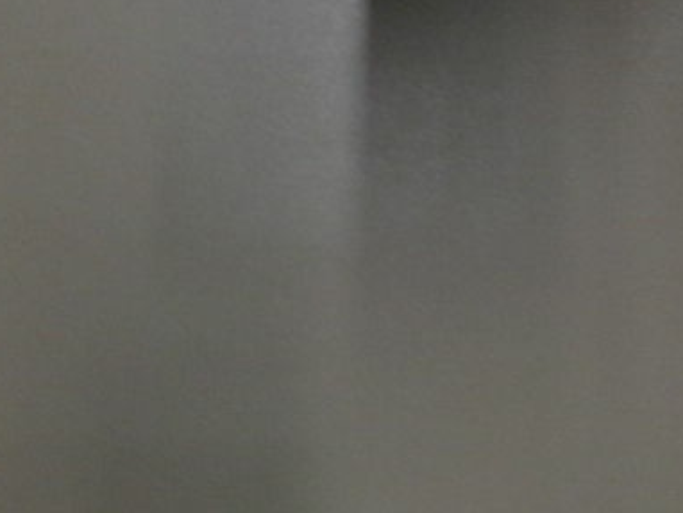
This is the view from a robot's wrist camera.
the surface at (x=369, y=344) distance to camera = 13.2 inches
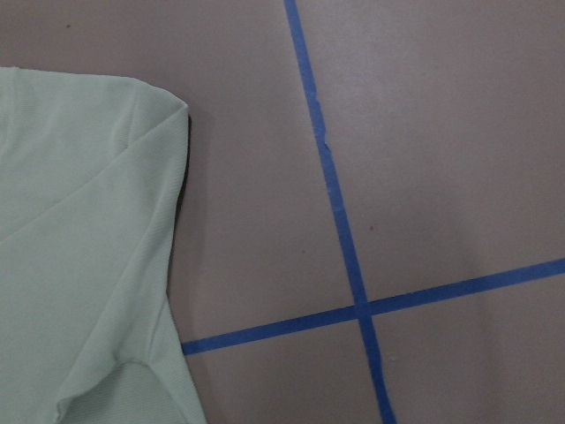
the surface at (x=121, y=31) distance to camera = 15.3 inches
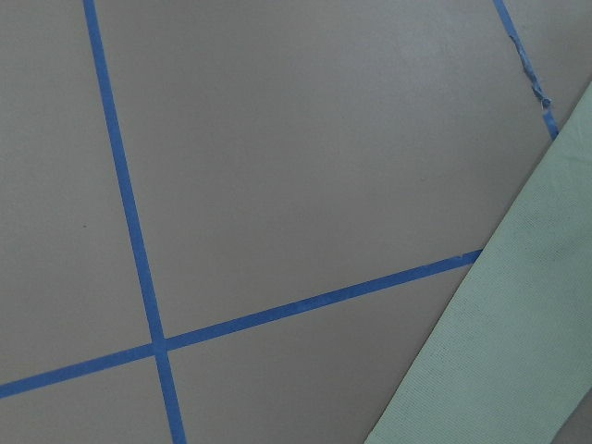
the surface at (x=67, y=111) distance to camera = 15.1 inches
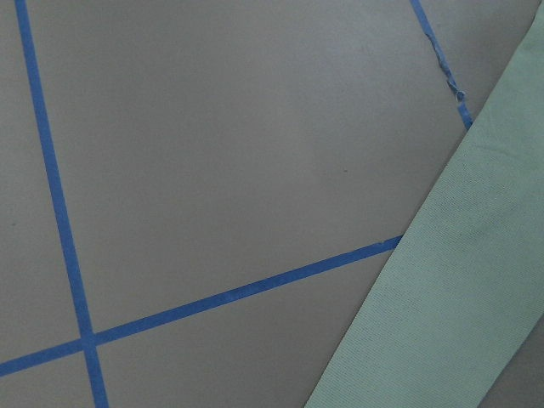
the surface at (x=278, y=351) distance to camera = 13.3 inches
